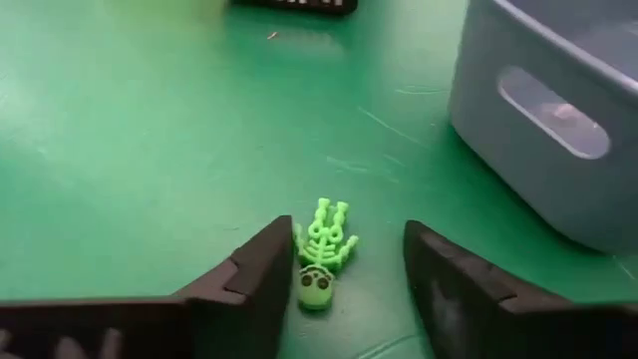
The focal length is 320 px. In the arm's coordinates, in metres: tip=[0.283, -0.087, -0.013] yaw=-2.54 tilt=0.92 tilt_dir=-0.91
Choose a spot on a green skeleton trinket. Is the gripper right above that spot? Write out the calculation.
Green skeleton trinket: pixel (321, 253)
Going straight down, the gripper lands at: (352, 234)
Gap right in the picture ~ -0.010 m
Gap up in the picture ~ -0.009 m
Picture right, in the arm's axes = (cos(yaw), sin(yaw)) = (cos(-2.54), sin(-2.54)) = (-0.824, -0.566)
Picture up, in the arm's axes = (-sin(yaw), cos(yaw)) = (0.566, -0.824)
Move = gap right * picture right + gap up * picture up = -0.010 * (-0.824, -0.566) + (-0.009) * (0.566, -0.824) = (0.003, 0.013) m
Goal = tip + move = (0.283, -0.087) + (0.003, 0.013) = (0.286, -0.074) m
Distance to move = sqrt(0.003**2 + 0.013**2) = 0.013 m
Lined up (within 0.02 m)? 0.013 < 0.02, so yes
